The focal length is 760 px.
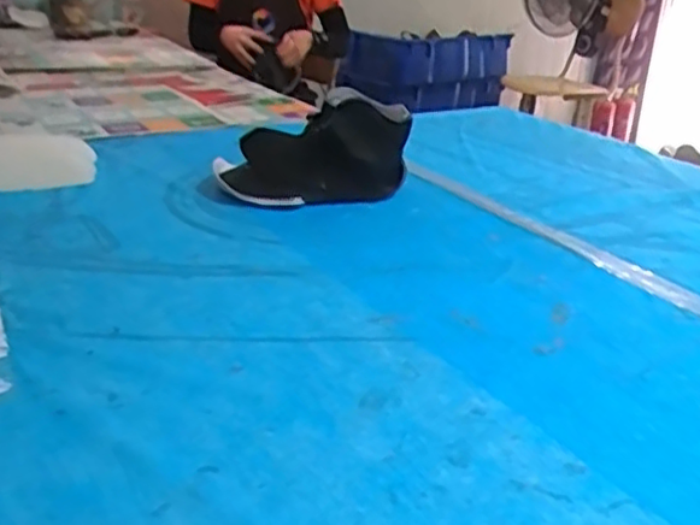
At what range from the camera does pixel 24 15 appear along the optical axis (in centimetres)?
238.0

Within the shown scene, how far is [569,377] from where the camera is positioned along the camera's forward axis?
63.0cm

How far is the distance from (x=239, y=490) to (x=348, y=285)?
12.99 inches

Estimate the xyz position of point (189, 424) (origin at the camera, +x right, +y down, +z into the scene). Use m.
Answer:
(-0.118, 0.119, 0.560)

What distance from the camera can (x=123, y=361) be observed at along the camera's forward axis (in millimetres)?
647

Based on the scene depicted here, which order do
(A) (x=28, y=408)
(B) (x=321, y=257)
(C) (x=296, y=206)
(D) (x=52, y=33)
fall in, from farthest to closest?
(D) (x=52, y=33)
(C) (x=296, y=206)
(B) (x=321, y=257)
(A) (x=28, y=408)

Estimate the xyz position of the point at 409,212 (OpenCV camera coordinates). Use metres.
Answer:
(0.077, -0.065, 0.986)

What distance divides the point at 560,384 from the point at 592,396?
2.6cm

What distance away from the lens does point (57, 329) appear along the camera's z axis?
693 millimetres

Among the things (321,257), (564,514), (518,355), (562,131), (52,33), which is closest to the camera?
(564,514)

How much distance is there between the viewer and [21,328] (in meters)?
0.697

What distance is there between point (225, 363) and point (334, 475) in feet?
0.565

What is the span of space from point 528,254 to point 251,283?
1.067 feet

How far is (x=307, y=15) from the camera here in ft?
7.450

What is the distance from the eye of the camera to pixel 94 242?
0.910 metres

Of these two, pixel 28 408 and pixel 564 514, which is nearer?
pixel 564 514

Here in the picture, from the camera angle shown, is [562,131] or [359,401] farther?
[562,131]

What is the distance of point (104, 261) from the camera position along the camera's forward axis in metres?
0.863

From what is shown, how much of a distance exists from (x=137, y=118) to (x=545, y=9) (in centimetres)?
173.5

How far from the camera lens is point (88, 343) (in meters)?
0.671

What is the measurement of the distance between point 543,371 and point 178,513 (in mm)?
322

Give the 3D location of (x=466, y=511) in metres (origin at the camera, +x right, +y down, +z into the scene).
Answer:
(0.074, 0.157, 0.481)
